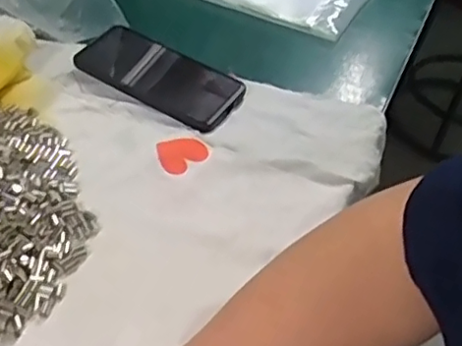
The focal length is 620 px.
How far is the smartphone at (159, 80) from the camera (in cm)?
61.6
